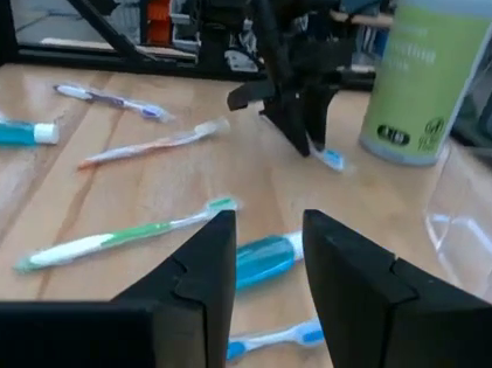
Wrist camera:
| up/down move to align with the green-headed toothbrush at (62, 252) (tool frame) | down 11.0 cm |
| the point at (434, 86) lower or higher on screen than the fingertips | higher |
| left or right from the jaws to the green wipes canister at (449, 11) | right |
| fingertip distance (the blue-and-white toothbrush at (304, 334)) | 17.3 cm |
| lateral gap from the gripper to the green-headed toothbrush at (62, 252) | left 14.0 cm |
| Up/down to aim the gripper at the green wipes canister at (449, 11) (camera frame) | up |
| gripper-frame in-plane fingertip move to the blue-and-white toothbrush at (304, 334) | right 3.6 cm, down 13.9 cm |
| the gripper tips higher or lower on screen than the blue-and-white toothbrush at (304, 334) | higher |
